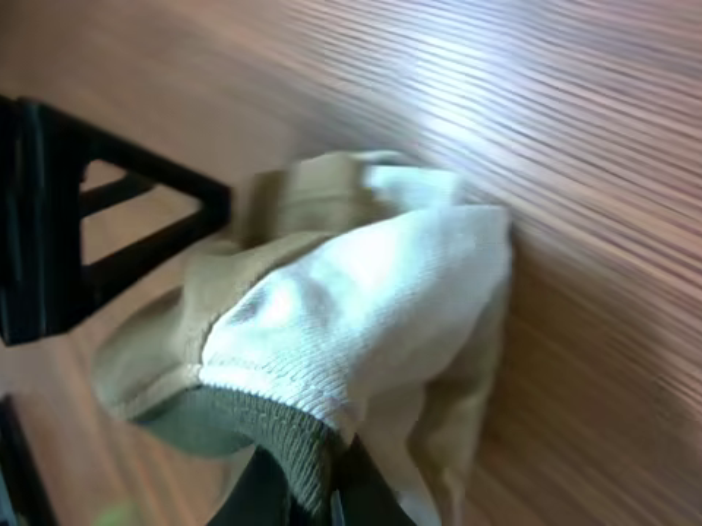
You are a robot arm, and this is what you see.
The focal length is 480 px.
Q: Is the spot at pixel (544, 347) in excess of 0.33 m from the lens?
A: no
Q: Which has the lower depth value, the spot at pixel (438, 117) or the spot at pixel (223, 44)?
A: the spot at pixel (438, 117)
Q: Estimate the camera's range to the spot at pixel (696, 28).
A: 0.13 m
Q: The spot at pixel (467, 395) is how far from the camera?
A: 0.15 m
